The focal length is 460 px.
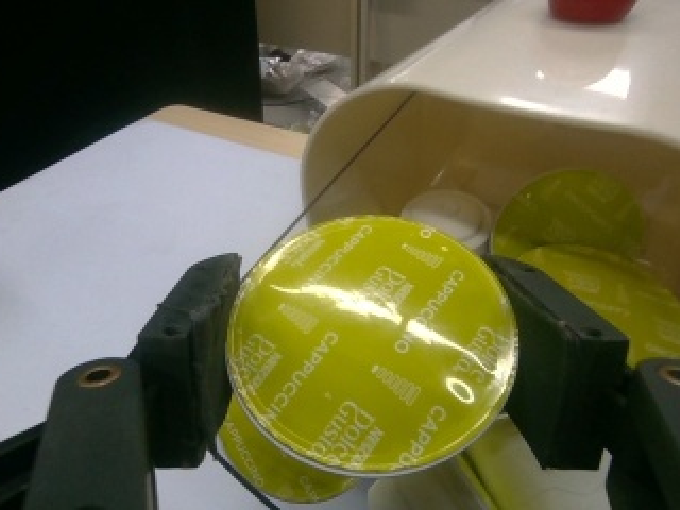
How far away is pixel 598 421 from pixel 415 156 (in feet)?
0.556

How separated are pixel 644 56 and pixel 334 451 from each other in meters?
0.126

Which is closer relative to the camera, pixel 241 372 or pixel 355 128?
pixel 241 372

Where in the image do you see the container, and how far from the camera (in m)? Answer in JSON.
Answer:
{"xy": [547, 96], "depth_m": 0.107}

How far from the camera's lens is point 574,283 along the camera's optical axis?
0.519 ft

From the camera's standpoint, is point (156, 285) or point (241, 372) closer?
point (241, 372)

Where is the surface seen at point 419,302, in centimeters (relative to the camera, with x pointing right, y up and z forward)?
(1.5, -0.9, 8.7)

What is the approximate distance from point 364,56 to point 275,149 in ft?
4.331

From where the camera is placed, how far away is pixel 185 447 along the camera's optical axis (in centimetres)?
7.2

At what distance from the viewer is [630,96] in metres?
0.106

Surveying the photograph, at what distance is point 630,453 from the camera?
6.9cm

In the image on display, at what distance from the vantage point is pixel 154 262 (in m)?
0.384

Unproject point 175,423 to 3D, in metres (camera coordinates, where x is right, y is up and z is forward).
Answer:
(-0.026, -0.027, 0.071)

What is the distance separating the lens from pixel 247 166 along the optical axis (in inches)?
19.62

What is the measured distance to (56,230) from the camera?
417 millimetres

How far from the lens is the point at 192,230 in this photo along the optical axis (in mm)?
414

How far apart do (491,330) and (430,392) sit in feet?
0.054

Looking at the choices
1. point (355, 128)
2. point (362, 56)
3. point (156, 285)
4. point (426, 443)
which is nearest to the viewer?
point (426, 443)
